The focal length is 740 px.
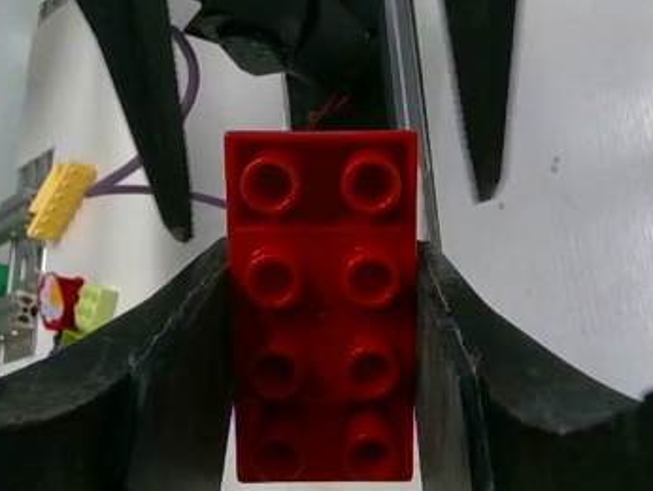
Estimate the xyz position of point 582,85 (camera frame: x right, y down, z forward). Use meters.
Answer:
(0.147, -0.091, 0.413)

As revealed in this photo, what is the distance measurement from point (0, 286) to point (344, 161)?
0.873 meters

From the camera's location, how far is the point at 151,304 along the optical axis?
0.107 meters

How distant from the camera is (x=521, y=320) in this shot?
0.414 meters

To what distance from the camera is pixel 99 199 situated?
2.582 feet

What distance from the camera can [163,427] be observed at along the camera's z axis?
88 mm

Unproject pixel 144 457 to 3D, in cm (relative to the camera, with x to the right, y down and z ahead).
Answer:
(-1.9, 2.2, 8.0)

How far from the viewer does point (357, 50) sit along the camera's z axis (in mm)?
514

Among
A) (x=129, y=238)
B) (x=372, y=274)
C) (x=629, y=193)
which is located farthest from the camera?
(x=129, y=238)

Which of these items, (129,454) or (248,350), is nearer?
(129,454)

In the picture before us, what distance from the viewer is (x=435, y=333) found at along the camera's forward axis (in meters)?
0.101

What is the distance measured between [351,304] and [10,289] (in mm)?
841

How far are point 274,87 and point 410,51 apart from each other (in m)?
0.149

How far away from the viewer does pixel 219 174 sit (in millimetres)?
646

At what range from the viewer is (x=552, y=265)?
407 mm

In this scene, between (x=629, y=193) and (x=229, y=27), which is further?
(x=229, y=27)

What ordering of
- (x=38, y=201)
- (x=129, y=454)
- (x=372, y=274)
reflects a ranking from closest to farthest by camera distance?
1. (x=129, y=454)
2. (x=372, y=274)
3. (x=38, y=201)

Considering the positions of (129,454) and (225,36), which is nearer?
(129,454)

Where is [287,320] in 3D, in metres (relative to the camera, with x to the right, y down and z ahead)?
(-0.006, 0.012, 0.126)

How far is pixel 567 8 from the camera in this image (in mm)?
428

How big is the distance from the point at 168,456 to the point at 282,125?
0.523m

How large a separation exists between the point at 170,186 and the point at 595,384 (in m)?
0.101

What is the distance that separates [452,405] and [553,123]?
1.213 feet
